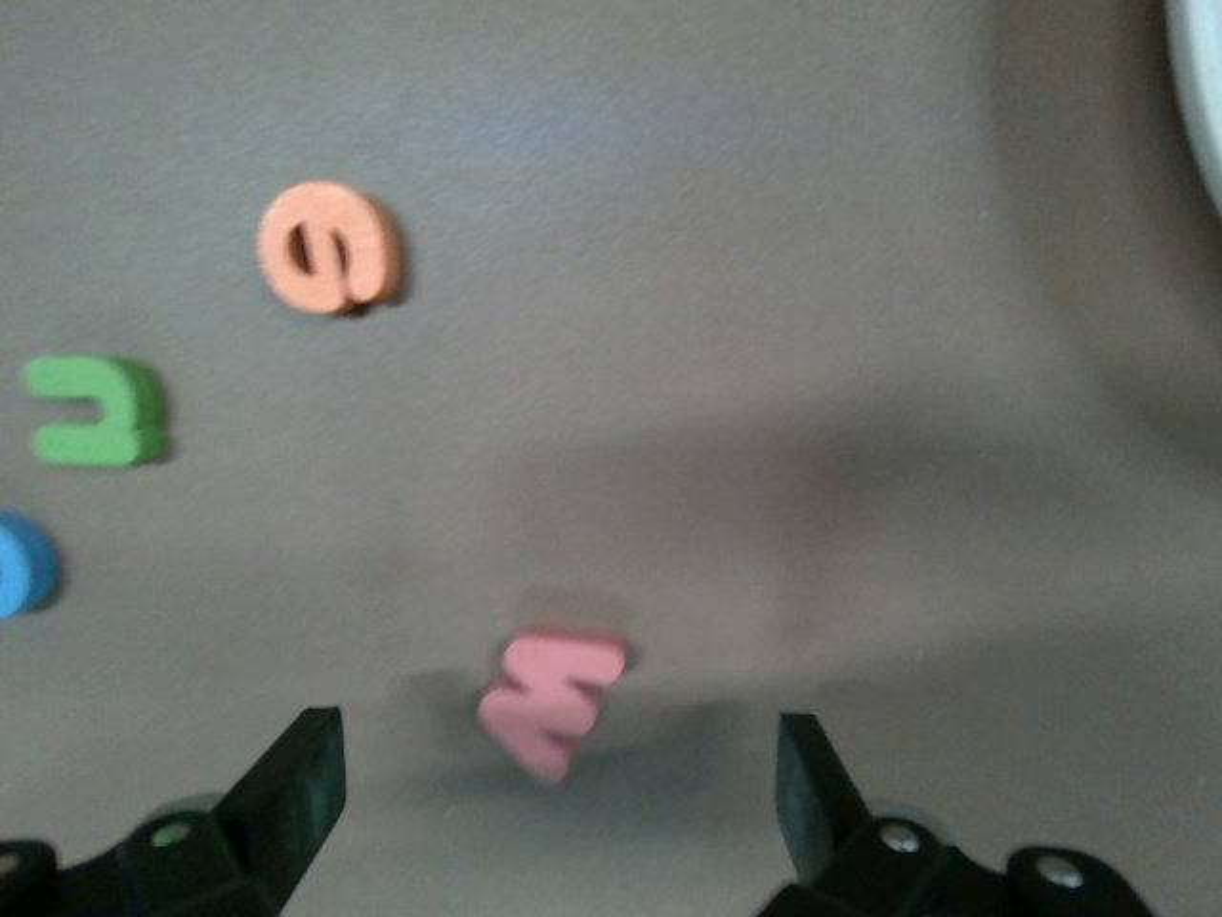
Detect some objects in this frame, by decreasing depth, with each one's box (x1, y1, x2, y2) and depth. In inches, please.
pink letter: [479, 629, 626, 783]; 6.3 in
orange letter: [258, 181, 401, 313]; 5.8 in

